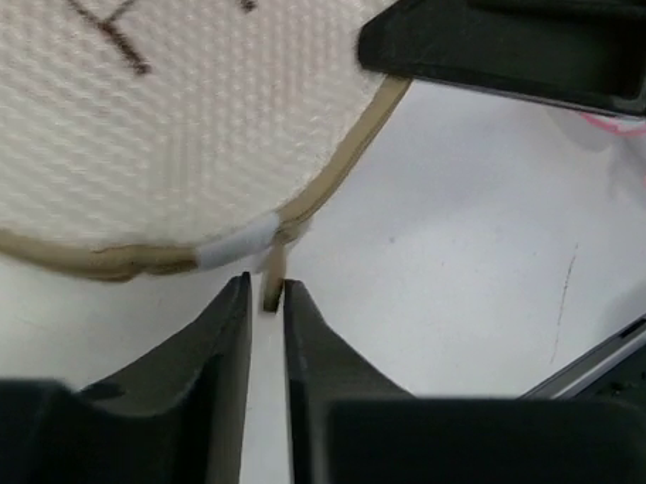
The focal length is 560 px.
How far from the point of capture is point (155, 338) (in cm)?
26.2

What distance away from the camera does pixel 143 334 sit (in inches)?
10.23

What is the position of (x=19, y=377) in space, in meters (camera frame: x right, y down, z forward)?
(-0.129, 0.058, 0.229)

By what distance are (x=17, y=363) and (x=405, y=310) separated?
0.219 m

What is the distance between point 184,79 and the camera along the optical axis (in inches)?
6.37

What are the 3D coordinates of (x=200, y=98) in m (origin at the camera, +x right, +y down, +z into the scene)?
(-0.037, -0.044, 0.165)

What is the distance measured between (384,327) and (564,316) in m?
0.180

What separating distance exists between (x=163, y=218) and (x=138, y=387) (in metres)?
0.096

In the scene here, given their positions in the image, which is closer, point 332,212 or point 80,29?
point 80,29

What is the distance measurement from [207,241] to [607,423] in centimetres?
14.0

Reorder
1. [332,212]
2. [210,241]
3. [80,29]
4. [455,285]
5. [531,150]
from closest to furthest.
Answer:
[80,29]
[210,241]
[332,212]
[455,285]
[531,150]

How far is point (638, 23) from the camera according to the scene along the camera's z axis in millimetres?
141

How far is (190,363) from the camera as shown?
0.087 metres

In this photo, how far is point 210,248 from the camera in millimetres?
164

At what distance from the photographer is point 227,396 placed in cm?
9.9

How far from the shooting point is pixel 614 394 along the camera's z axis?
442 mm

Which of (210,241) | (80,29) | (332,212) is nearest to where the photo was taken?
(80,29)

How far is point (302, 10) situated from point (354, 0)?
0.017m

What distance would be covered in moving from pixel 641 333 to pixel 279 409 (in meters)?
0.354

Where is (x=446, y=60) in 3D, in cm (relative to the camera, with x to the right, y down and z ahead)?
(3.6, -5.3, 16.1)

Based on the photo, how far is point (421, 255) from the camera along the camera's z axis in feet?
1.185

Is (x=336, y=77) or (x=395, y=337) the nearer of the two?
(x=336, y=77)
